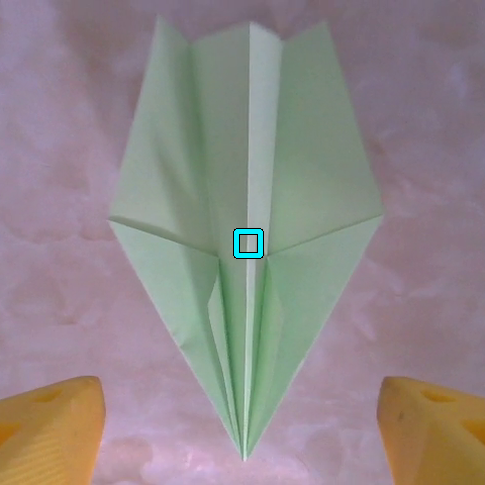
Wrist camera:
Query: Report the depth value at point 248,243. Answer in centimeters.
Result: 18.4
